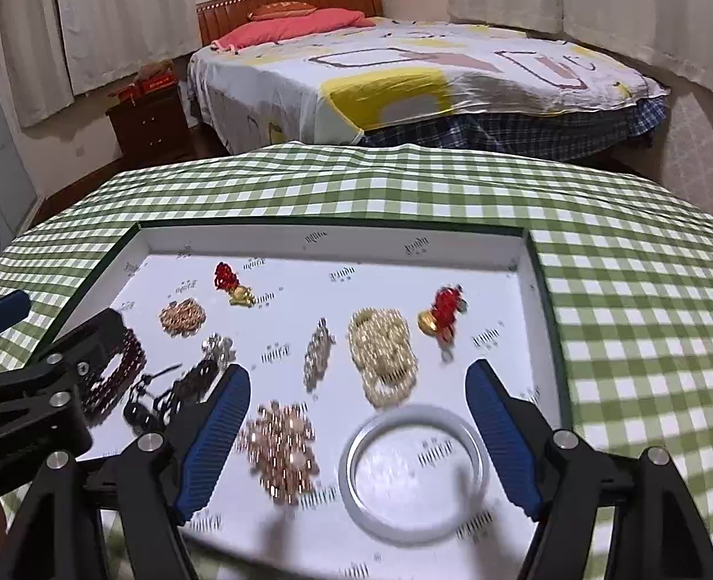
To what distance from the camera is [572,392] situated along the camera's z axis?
16.4 centimetres

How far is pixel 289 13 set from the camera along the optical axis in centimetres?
157.8

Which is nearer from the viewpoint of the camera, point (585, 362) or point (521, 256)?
point (585, 362)

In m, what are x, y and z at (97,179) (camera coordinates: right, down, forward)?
(-1.711, -0.716, 1.806)

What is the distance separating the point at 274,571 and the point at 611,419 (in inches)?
7.26

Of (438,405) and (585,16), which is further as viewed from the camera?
(585,16)

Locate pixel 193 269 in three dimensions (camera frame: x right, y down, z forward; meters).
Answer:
(-0.133, -0.016, 0.269)

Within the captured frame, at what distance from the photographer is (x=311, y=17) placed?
1596 mm

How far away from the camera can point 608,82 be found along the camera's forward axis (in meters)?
0.73

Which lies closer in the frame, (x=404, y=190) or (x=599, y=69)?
(x=404, y=190)

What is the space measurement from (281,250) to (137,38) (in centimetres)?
228.6

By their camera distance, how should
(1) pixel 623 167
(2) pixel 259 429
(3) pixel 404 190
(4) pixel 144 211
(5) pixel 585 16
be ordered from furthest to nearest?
(1) pixel 623 167, (5) pixel 585 16, (4) pixel 144 211, (3) pixel 404 190, (2) pixel 259 429

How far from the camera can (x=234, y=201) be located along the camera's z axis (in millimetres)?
345

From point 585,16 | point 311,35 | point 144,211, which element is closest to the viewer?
point 144,211

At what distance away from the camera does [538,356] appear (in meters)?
0.17

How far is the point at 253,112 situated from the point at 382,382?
741mm

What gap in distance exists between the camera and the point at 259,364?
0.654 feet

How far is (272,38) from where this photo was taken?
4.954 feet

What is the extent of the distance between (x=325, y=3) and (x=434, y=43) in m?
1.82

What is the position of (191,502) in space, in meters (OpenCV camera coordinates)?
(-0.036, 0.047, 0.062)

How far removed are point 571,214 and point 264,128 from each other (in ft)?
2.06

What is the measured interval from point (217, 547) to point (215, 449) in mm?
93

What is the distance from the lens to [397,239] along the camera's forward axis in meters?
0.24
